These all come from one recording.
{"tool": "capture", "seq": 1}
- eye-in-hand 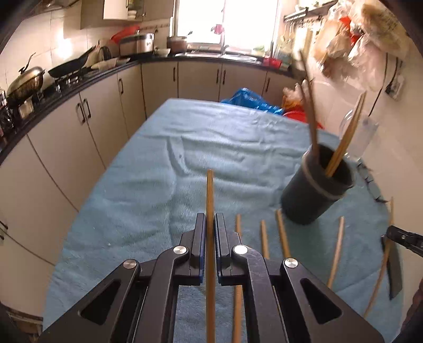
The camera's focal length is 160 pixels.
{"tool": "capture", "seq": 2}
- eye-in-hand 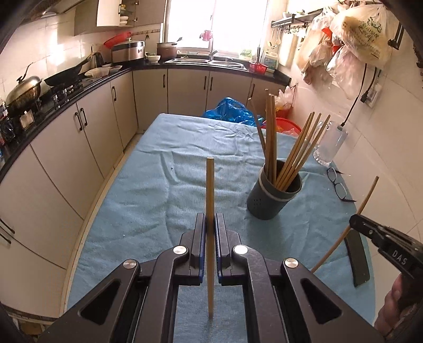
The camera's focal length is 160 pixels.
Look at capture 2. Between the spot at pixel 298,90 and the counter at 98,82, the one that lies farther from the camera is the spot at pixel 298,90.
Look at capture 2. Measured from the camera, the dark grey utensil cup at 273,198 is 26.2 centimeters away.
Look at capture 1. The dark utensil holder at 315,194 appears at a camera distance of 16.8 centimeters.
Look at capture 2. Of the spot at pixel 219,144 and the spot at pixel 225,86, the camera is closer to the spot at pixel 219,144.
